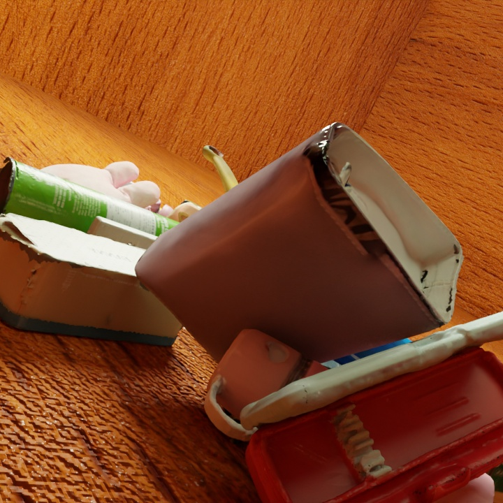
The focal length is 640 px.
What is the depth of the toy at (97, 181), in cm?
78.6
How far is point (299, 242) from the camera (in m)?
0.422
